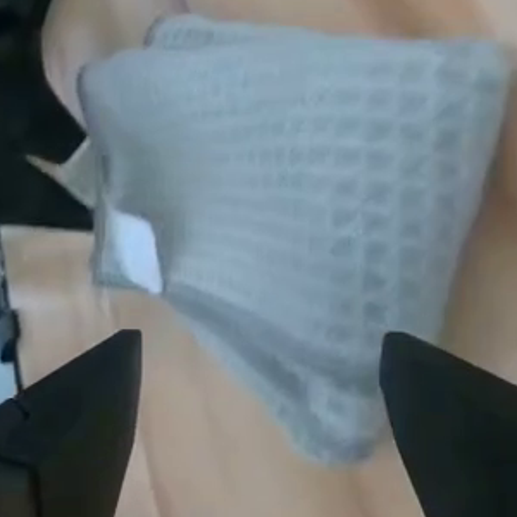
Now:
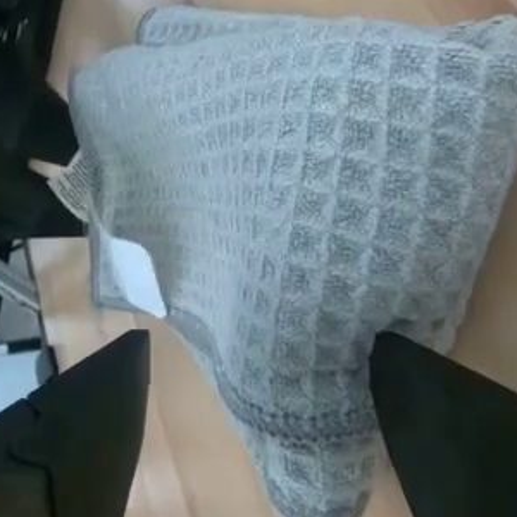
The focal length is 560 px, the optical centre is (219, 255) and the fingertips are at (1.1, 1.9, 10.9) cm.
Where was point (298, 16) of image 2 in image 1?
[302, 28]
